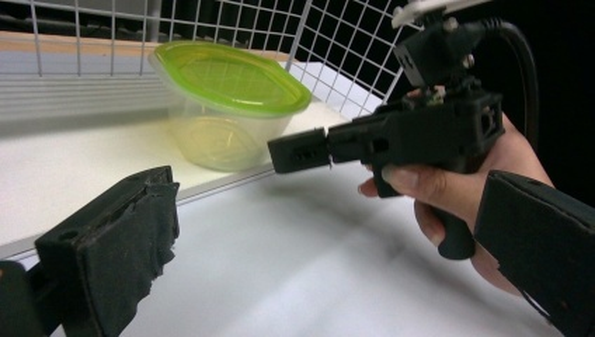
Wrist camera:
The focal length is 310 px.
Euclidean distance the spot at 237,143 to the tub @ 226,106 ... 35 millimetres.
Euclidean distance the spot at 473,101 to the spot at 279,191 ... 152 millimetres.
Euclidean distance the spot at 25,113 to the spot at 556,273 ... 278 millimetres.
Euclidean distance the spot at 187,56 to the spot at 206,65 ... 15 millimetres.
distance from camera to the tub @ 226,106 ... 178 millimetres.
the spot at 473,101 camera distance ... 154 millimetres.
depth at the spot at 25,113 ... 200 millimetres.
